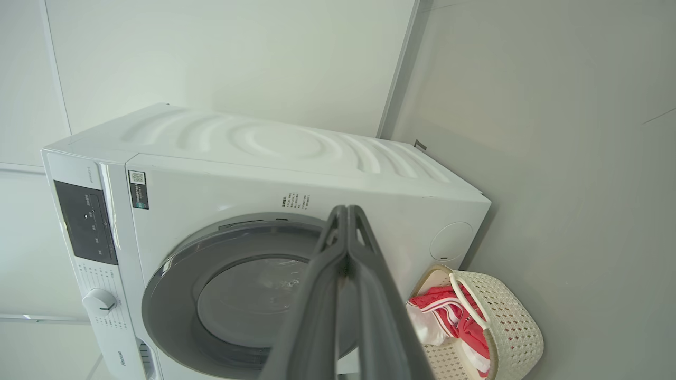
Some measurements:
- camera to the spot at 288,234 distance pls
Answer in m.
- 0.446 m
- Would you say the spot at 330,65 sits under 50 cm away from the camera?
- no
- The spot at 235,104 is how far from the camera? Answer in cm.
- 90.5 cm
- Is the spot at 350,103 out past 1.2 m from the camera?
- no
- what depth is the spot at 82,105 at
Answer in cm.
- 83.0 cm
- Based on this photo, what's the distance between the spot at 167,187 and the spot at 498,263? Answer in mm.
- 633 mm
